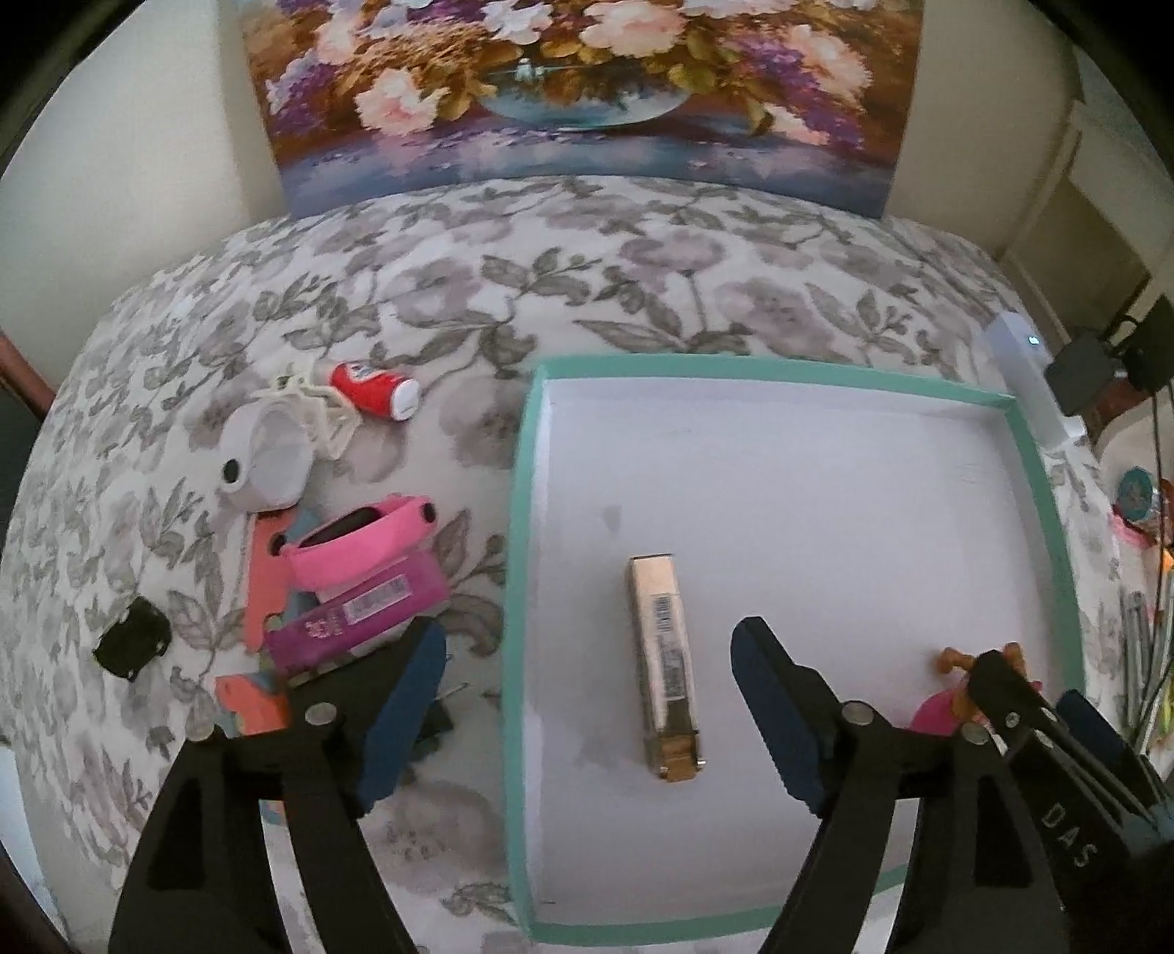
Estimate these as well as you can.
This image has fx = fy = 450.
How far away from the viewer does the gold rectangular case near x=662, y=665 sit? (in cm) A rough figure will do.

Estimated at 15 cm.

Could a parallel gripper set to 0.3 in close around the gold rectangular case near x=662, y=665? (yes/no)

no

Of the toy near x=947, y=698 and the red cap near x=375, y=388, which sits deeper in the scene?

That would be the red cap.

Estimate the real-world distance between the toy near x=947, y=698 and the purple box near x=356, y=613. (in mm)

I get 228 mm.

